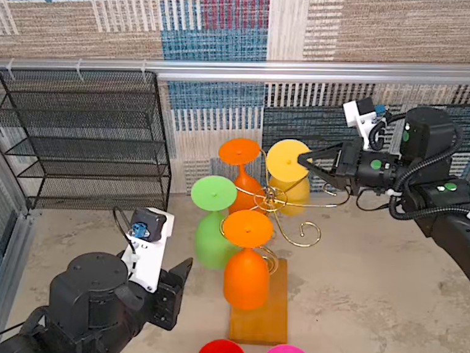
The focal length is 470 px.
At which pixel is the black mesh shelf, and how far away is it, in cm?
(74, 130), 110.8 cm
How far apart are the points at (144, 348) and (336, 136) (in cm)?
67.4
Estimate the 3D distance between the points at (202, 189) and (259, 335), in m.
0.360
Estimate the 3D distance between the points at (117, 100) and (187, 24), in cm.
23.8
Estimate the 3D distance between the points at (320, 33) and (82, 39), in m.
0.476
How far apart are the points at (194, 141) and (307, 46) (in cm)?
34.5
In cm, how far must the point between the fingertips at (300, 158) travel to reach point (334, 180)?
7.7
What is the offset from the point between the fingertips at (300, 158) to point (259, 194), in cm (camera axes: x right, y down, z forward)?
-6.6, 5.7, 1.6
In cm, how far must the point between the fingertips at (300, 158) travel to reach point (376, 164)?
12.6
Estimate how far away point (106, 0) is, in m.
0.870
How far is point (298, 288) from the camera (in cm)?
105.5
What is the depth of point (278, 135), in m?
1.143
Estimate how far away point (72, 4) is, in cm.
87.5
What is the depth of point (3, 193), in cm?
118.9
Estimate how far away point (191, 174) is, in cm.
122.6
